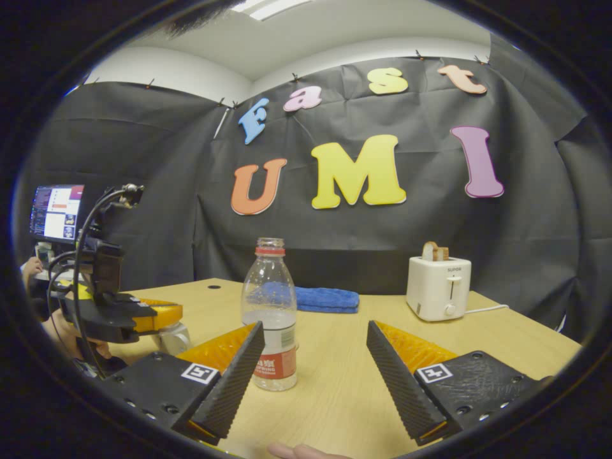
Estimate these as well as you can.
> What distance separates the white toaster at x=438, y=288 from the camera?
Approx. 37.8 cm
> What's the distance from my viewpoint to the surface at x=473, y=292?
Approx. 51.8 cm
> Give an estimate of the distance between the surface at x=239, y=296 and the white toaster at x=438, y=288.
Approx. 60.8 cm
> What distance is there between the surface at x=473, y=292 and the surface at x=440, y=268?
Approx. 34.2 cm
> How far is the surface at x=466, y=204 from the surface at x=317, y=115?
Approx. 79.4 cm
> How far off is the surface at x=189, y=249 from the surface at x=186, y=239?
Approx. 6.6 cm
